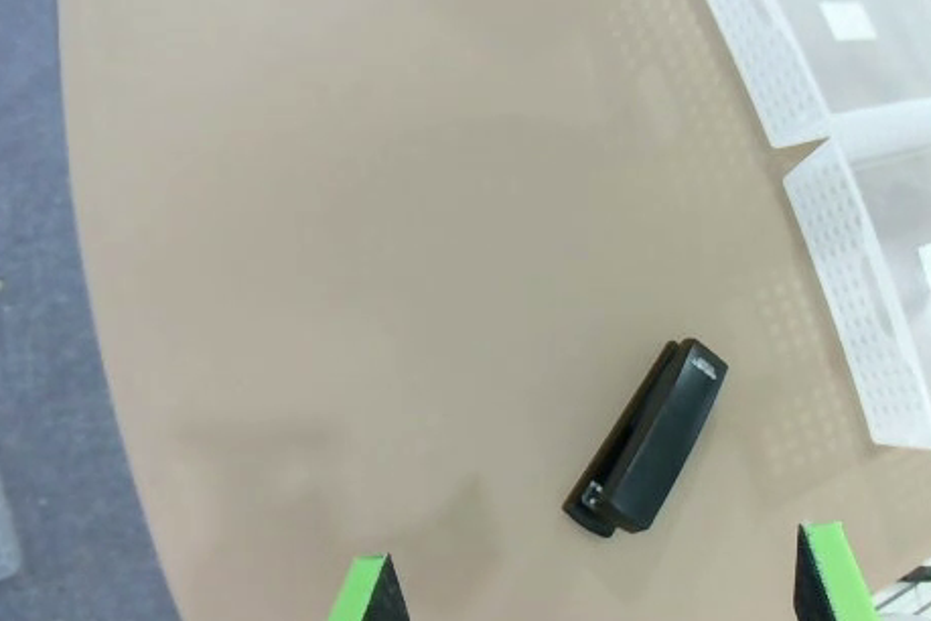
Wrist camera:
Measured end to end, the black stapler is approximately 120 mm.
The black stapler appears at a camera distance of 369 mm.
